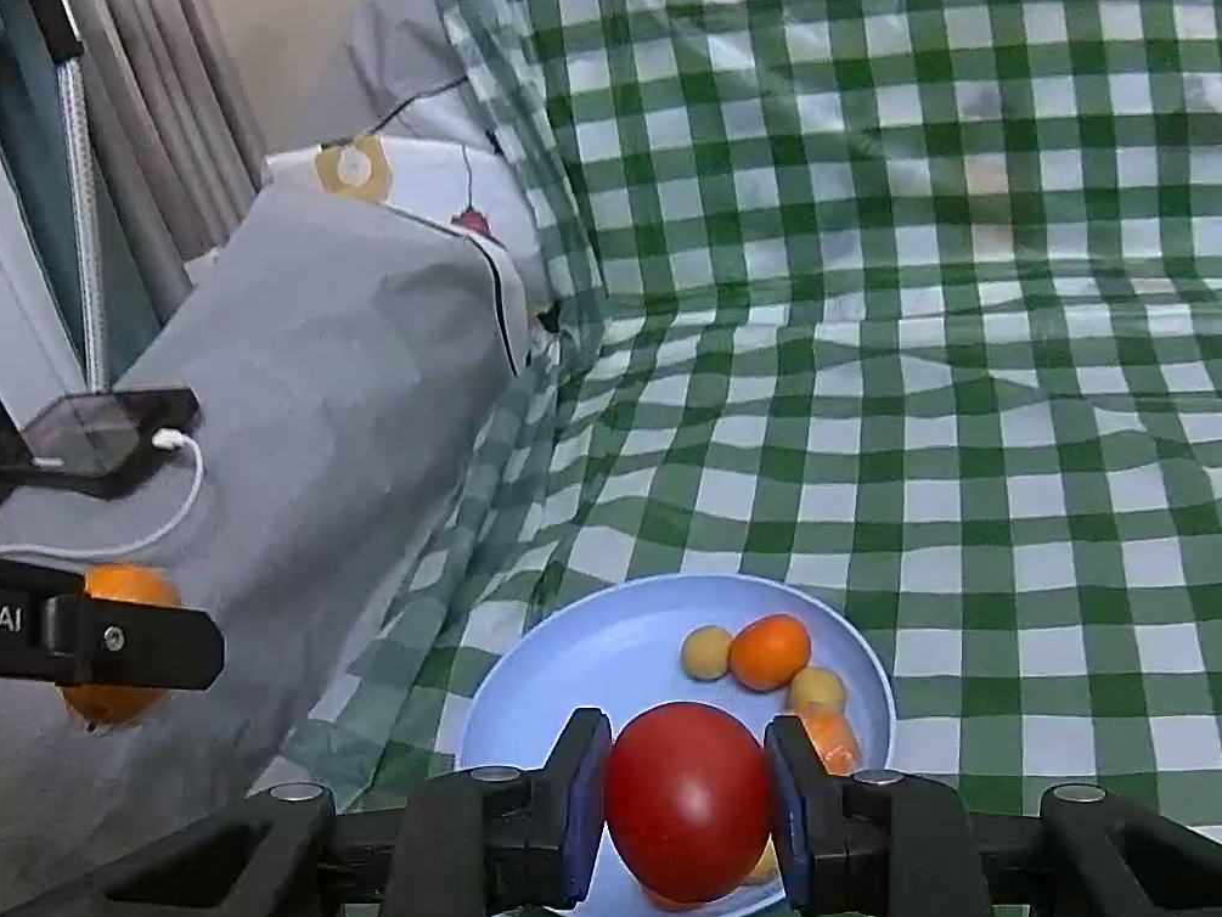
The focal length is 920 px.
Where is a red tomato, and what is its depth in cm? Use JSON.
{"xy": [686, 785], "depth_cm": 12.6}
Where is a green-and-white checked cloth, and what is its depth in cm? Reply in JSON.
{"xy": [1098, 209], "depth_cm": 63.4}
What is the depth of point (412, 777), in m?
0.42
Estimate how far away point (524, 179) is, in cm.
67.5
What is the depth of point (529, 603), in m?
0.49
